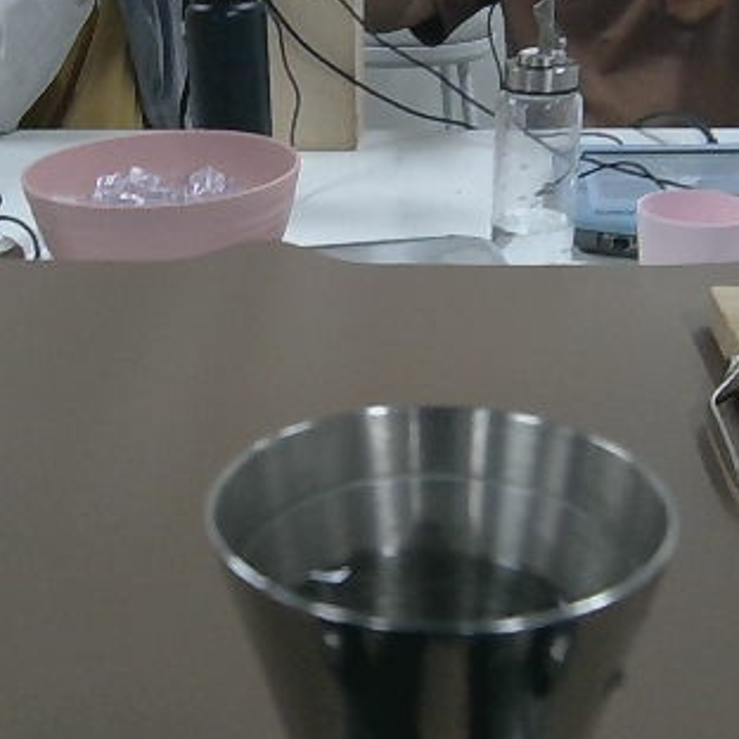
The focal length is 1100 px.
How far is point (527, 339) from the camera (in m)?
0.49
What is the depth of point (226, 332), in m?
0.50
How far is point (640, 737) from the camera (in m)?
0.27
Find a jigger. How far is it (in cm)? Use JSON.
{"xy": [444, 576], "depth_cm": 22.0}
